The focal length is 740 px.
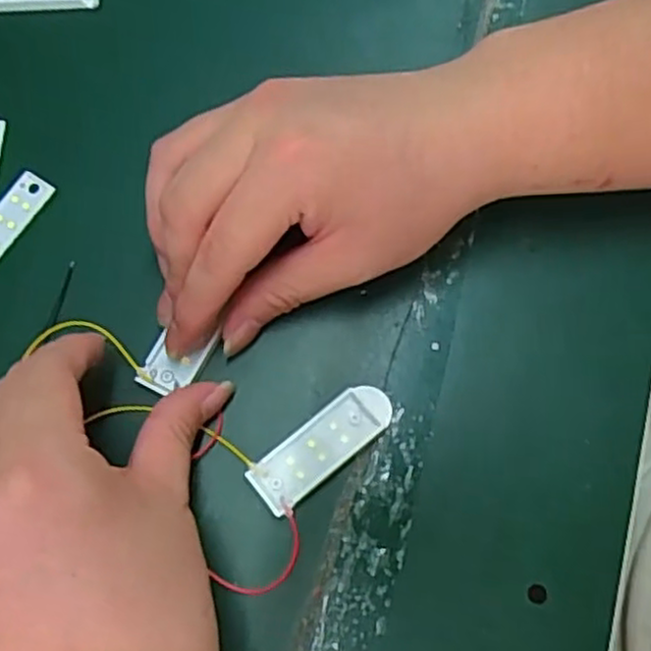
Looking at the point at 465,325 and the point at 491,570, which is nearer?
the point at 491,570

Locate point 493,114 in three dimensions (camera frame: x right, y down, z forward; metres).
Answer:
(0.058, -0.072, 0.254)

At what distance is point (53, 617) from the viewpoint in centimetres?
18.5

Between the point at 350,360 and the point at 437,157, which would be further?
the point at 350,360

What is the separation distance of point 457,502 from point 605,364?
77mm

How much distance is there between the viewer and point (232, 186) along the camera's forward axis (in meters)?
0.248

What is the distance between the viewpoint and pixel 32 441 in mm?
197

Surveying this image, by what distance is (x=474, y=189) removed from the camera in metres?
0.264

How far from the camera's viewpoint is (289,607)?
10.11 inches

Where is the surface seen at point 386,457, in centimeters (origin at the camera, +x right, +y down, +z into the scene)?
(2.2, 4.8, 27.2)

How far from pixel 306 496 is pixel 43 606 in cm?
10.3

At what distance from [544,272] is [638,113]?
0.228 ft

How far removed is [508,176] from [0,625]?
211 mm

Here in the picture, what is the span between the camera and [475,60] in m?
0.274

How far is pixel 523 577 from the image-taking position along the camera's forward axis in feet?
0.856

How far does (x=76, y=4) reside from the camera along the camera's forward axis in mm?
332

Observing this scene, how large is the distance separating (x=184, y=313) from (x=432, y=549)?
12.1 centimetres

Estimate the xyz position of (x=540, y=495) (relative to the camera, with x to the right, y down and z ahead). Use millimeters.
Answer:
(77, 61, 268)

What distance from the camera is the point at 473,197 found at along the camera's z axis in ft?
0.877

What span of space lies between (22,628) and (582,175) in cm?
22.9
